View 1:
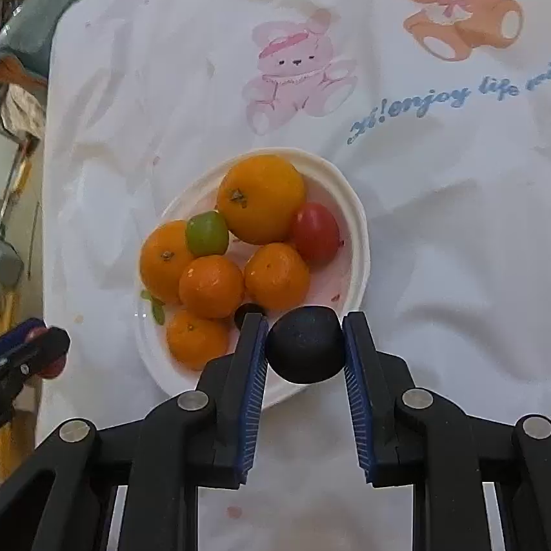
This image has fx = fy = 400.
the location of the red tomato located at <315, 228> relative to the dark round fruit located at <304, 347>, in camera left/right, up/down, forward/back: 0.007 m right, 0.034 m up and 0.137 m forward
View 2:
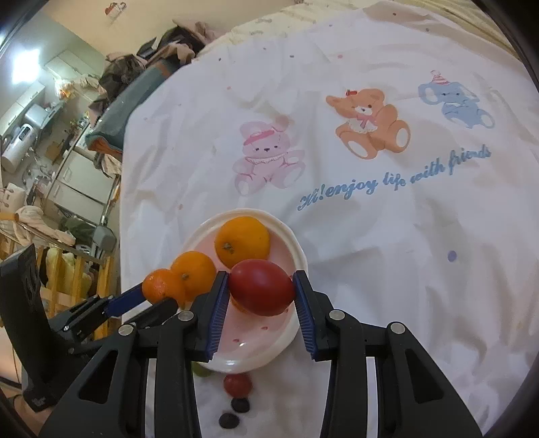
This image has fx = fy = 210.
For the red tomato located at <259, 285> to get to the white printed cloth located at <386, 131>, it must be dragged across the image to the right.
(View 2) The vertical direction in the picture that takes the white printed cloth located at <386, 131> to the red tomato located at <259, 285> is down.
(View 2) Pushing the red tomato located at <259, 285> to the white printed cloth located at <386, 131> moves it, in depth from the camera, farther
